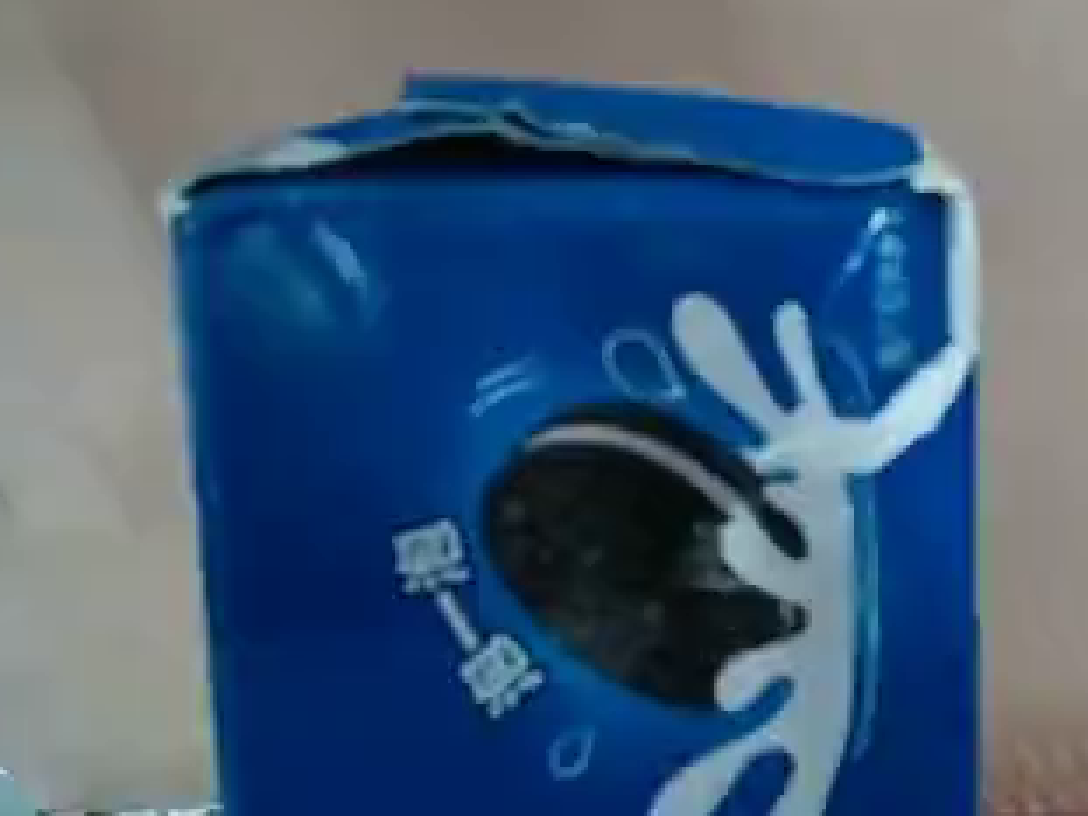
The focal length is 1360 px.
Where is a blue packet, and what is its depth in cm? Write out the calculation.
Location: (582, 379)
Edge pixels: (208, 604), (974, 604)
Apparent size = 974 - 208 = 766 px
Physical size ≈ 4.8 cm
Depth = focal length · physical size / apparent size = 1360 · 4.8 / 766 = 8.5 cm
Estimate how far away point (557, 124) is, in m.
0.086
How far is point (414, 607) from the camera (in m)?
0.085
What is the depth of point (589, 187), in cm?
8.2
